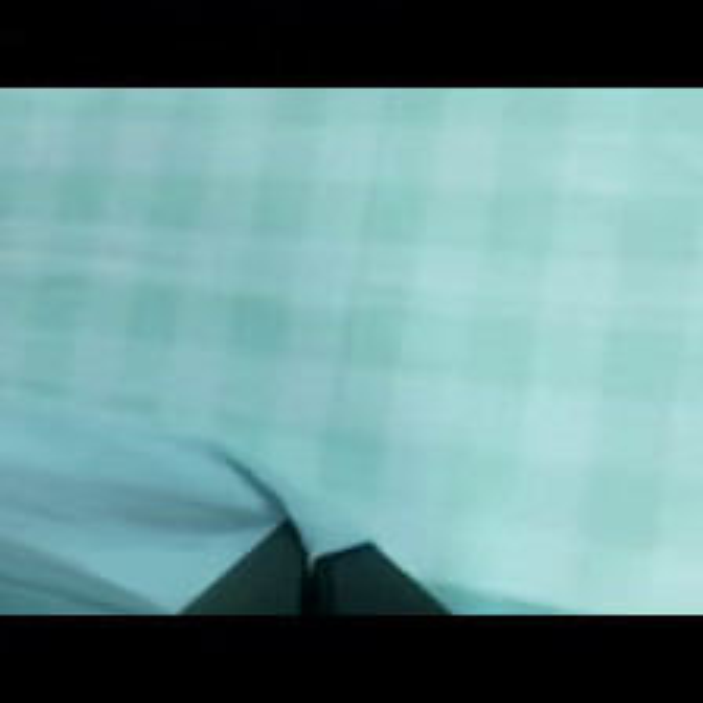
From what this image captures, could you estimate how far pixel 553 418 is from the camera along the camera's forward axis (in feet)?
1.38

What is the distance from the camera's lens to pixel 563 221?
428 millimetres

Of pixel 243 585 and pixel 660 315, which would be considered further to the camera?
pixel 660 315

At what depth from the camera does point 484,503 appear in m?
0.42

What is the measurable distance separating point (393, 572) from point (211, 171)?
1.323ft

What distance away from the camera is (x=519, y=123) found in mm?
442

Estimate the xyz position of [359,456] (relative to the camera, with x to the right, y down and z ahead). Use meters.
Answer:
(0.034, 0.041, 0.450)

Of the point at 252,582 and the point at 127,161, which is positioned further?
the point at 127,161

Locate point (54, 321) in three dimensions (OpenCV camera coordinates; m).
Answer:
(-0.181, -0.050, 0.521)

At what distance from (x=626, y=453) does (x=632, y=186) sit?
15.5cm

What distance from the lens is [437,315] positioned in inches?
17.50

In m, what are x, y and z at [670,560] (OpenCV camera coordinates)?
(0.198, 0.092, 0.391)

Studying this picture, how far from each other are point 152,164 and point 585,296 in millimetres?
306

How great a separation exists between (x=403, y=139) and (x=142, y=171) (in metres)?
0.19

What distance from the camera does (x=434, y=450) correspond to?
0.44 meters

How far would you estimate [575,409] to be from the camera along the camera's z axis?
0.42m

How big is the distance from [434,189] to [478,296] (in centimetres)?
7.5

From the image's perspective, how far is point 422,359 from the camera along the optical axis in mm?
445

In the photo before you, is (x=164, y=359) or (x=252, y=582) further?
(x=164, y=359)

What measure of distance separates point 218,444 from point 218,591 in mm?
337

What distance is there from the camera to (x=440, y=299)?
1.460ft
